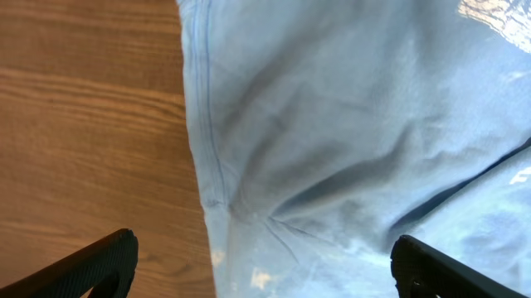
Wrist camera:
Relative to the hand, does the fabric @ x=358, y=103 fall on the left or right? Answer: Right.
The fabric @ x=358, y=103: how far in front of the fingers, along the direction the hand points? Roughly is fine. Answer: Approximately 4 in.
